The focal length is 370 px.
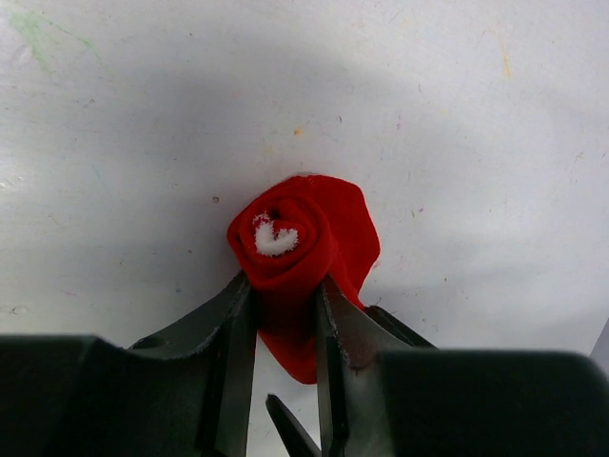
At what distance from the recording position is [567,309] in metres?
0.41

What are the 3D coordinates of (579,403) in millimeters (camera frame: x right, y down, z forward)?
(23, 15, 31)

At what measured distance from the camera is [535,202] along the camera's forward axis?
0.934 feet

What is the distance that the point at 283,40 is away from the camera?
5.45 inches

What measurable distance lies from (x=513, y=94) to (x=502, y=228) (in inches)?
3.78

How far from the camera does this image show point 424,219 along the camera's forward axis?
220 millimetres

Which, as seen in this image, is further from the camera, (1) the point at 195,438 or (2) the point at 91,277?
(2) the point at 91,277

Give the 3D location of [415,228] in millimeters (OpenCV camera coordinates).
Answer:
(66, -2, 218)

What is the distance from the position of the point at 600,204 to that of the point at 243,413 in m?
0.41

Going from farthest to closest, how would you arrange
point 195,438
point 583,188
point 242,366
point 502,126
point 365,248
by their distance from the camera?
point 583,188
point 502,126
point 365,248
point 242,366
point 195,438

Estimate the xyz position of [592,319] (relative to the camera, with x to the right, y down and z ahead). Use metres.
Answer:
(0.377, 0.115, 0.480)

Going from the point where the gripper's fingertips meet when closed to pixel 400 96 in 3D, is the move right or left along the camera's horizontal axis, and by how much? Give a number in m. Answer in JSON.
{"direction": "right", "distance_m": 0.052}

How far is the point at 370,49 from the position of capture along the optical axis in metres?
0.16

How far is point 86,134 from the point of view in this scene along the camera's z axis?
0.381 feet

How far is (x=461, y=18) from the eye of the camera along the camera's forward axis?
181 millimetres

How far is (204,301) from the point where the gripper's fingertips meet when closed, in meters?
0.04

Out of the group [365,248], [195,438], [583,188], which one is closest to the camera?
[195,438]

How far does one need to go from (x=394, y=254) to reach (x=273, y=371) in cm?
9.4

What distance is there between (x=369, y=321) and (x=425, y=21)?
148mm

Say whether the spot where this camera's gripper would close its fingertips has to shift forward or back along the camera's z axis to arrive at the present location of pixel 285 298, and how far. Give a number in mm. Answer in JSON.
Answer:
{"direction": "back", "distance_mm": 18}

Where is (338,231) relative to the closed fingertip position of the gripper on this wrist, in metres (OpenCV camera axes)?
(0.022, -0.017, 0.018)

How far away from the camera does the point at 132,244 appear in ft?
0.44

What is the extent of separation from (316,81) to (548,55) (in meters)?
0.17

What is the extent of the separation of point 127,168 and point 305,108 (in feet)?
0.24

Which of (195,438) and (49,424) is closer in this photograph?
(49,424)

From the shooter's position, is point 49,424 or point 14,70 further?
point 14,70

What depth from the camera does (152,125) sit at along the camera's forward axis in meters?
0.12
